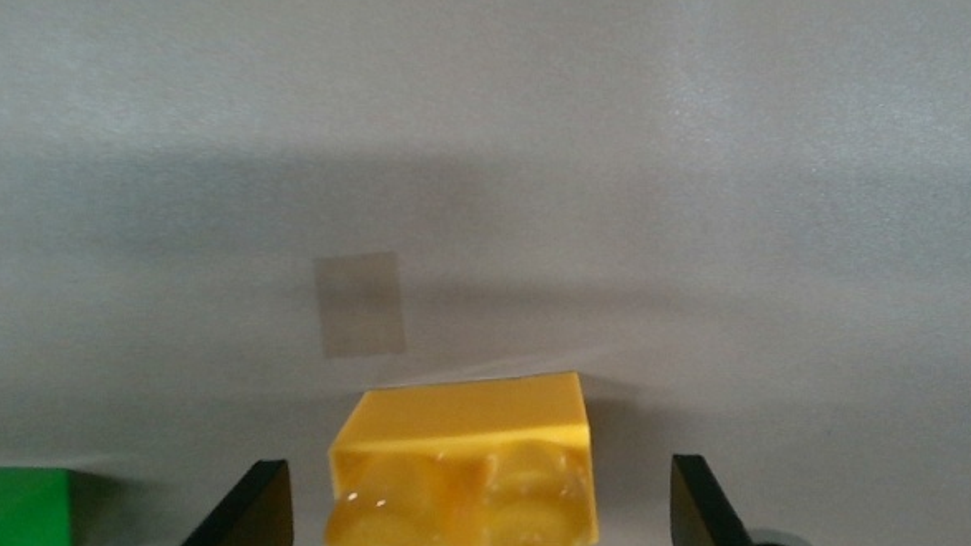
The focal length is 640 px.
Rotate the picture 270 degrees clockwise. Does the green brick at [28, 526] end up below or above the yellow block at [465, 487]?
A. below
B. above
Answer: A
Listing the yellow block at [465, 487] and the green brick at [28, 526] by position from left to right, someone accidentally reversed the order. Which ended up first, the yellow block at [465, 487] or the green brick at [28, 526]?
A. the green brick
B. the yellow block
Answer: B
